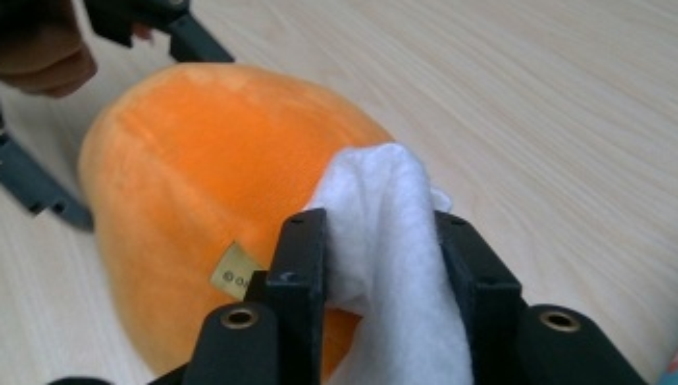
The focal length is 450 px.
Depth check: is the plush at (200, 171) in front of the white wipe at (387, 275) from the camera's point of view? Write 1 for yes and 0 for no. 0
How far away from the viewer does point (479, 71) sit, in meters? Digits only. 0.331
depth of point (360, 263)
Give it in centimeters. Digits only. 9.4
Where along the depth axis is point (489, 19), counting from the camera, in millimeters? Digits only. 374
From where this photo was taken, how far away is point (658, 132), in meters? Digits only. 0.295
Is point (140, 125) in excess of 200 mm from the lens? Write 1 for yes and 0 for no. 0
